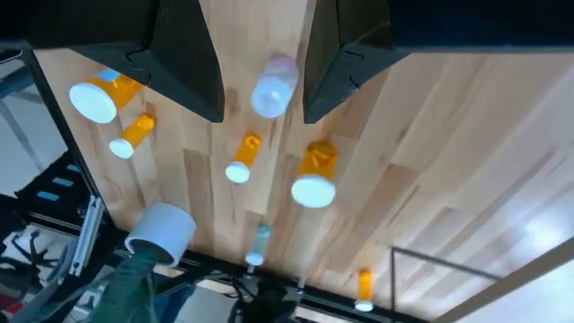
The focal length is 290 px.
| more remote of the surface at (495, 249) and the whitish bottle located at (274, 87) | The surface at (495, 249) |
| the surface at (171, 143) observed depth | 403 millimetres |
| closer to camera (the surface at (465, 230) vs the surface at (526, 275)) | The surface at (526, 275) |
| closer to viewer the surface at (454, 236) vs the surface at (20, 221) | The surface at (454, 236) |
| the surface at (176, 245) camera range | 488 millimetres |
